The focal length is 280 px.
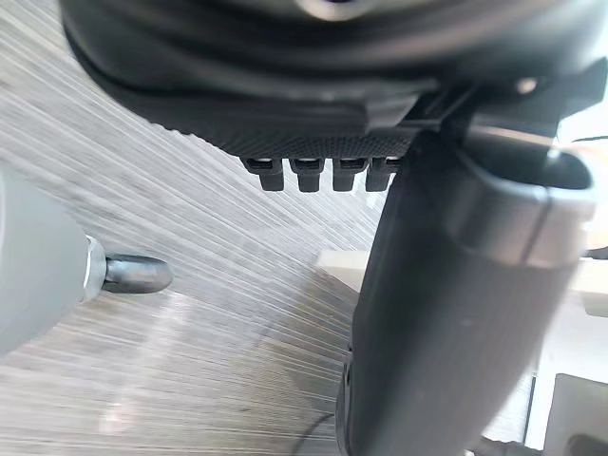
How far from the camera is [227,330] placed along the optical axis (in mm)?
698

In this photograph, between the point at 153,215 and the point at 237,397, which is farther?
the point at 237,397

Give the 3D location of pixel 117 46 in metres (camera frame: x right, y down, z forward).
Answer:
(-0.035, -0.034, 0.048)

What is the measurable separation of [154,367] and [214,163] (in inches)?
18.19

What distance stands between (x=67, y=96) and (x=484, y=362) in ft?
2.239

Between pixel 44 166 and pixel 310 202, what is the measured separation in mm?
599

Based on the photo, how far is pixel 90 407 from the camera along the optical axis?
0.524 m

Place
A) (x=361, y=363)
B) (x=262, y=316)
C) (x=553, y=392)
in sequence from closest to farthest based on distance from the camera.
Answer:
(x=361, y=363), (x=553, y=392), (x=262, y=316)

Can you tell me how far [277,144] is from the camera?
2.41 inches

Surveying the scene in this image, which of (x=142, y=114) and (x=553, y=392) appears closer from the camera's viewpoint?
(x=142, y=114)

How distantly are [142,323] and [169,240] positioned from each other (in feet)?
0.577

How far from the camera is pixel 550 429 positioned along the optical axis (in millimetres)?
452

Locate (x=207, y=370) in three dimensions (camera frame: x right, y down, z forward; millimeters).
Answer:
(-265, 304, 671)

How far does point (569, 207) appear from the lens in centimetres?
3.8

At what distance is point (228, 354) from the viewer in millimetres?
704

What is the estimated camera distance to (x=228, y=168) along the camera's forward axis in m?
0.673

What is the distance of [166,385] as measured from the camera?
2.007 ft

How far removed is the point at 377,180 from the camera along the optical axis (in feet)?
0.434

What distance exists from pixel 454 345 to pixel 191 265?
658 millimetres

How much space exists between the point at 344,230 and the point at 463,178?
95.4 cm

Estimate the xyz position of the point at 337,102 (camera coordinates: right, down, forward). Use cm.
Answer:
(0.3, -2.2, 4.3)

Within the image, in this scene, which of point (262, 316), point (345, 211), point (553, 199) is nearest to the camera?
point (553, 199)
